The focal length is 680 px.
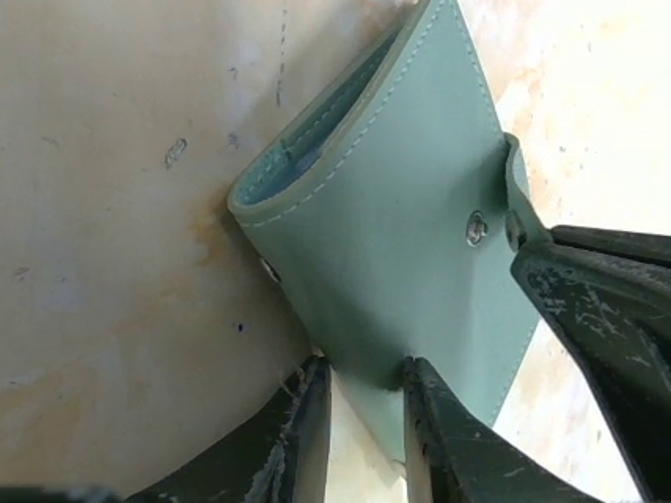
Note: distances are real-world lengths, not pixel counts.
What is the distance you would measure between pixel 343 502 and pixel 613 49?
20.7cm

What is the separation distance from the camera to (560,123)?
0.239 meters

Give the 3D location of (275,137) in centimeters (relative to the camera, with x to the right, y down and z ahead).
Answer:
(-1.2, -2.2, 13.5)

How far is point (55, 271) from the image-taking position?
0.104 m

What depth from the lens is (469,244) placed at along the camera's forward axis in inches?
6.44

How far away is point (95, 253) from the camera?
0.109 m

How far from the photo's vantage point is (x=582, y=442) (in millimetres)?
304

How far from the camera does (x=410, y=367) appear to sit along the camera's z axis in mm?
140

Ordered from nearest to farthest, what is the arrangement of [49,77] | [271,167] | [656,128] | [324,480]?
1. [49,77]
2. [271,167]
3. [324,480]
4. [656,128]

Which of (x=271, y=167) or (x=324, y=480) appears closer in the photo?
(x=271, y=167)

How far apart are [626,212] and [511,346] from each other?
15.2cm

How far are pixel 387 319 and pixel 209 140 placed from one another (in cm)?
5.1

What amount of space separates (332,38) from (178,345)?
71 millimetres

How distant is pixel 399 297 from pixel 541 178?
0.368 feet

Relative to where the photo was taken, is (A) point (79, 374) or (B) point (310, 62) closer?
(A) point (79, 374)

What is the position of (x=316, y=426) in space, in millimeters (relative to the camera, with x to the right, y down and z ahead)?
(-4, 35, 132)

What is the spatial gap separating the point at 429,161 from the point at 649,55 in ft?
0.695

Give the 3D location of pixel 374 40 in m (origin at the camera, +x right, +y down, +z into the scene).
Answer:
(0.009, -0.048, 0.155)

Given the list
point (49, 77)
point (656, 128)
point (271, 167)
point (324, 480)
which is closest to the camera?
point (49, 77)

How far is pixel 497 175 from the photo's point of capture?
0.172 meters

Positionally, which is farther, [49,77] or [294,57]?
[294,57]

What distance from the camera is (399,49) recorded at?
13.9cm

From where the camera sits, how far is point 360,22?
0.495 ft
